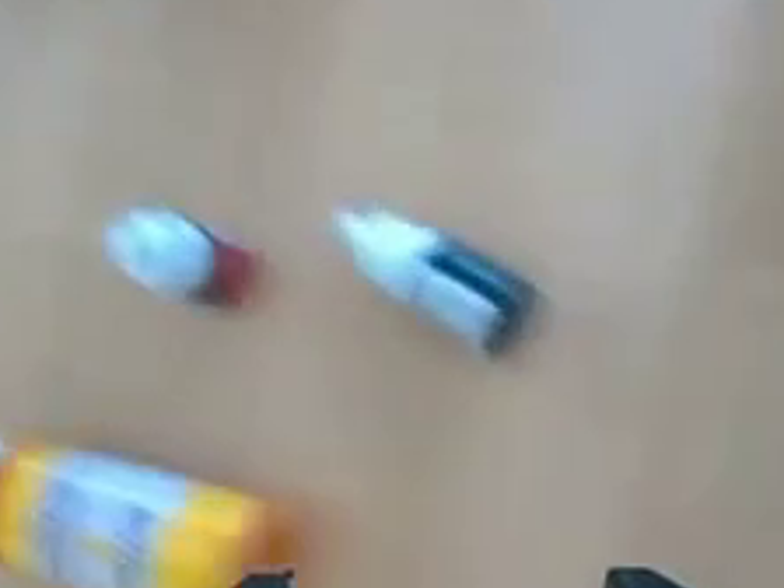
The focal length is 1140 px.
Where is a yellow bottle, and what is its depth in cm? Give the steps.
Location: (75, 516)
Edge pixels: (62, 580), (96, 455)
Apparent size = sqrt((96 - 62)^2 + (580 - 455)^2) = 130 px
True size ≈ 3.2 cm
Distance from the camera = focal length * true size / apparent size = 1140 * 3.2 / 130 = 28.1 cm
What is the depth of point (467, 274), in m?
0.260
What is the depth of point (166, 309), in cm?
30.6
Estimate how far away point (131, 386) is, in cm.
30.9
